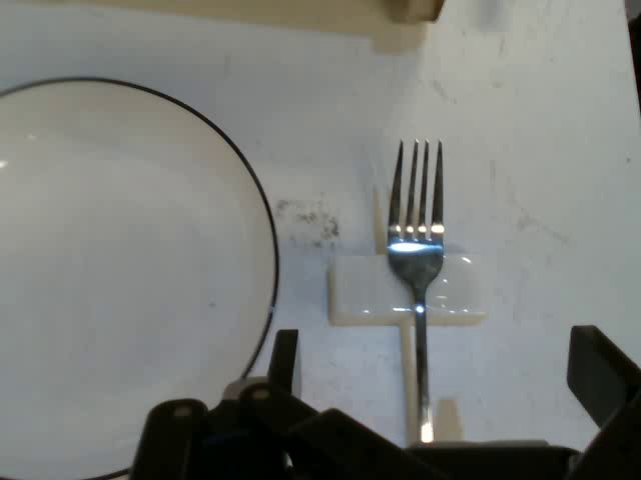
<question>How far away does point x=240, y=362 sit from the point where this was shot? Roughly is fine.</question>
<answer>Point x=240, y=362 sits about 27 centimeters away.</answer>
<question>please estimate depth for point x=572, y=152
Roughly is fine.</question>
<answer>That's 33 centimeters.</answer>
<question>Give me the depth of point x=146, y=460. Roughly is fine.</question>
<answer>Roughly 10 centimeters.</answer>
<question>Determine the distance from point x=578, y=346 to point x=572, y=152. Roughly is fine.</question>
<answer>About 20 centimeters, straight-line.</answer>
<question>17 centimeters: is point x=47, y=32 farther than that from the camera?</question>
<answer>Yes</answer>
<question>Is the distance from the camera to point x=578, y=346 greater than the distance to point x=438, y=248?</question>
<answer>No</answer>
